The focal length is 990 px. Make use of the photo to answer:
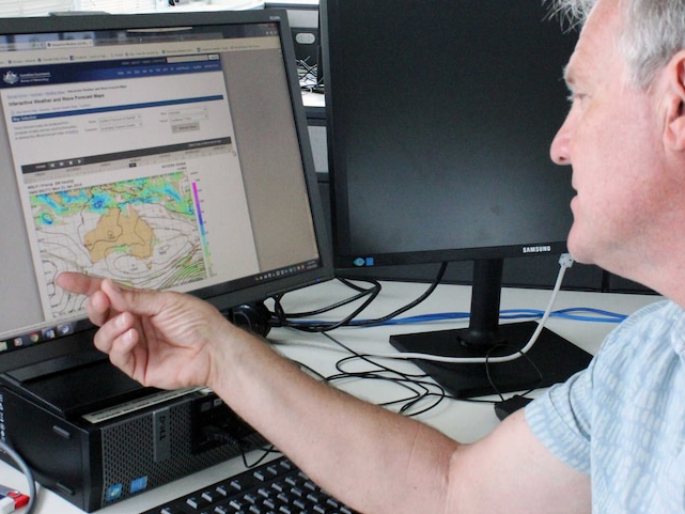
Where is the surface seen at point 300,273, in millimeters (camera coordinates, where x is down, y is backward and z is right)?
(22, -1356, -57)

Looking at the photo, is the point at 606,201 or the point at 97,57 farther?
the point at 97,57

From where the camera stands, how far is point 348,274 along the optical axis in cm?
178

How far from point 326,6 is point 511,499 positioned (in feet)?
2.31

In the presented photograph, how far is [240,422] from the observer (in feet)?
3.91

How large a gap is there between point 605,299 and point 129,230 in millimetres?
1006

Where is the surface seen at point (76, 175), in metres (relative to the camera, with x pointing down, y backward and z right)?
(-0.09, -1.12, -0.30)

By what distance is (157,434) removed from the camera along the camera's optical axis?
1.12 metres

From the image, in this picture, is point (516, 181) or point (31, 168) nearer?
point (31, 168)

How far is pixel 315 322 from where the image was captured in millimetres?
1639

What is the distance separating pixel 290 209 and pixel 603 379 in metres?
0.50

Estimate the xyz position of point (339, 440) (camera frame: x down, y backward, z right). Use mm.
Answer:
(208, -1118, -4)

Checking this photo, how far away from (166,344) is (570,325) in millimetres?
835

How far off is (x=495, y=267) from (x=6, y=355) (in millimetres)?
759

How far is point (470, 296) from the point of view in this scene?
173 cm

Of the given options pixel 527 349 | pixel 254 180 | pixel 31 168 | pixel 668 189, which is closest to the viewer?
pixel 668 189

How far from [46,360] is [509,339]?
0.76 m

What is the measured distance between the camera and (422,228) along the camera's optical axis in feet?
4.72

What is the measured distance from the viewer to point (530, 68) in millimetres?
1444

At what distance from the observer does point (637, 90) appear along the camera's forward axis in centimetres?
88

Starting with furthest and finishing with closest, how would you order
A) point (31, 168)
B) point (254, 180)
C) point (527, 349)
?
point (527, 349) > point (254, 180) > point (31, 168)

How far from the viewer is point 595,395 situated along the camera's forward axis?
3.42ft

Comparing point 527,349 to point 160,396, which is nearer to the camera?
point 160,396
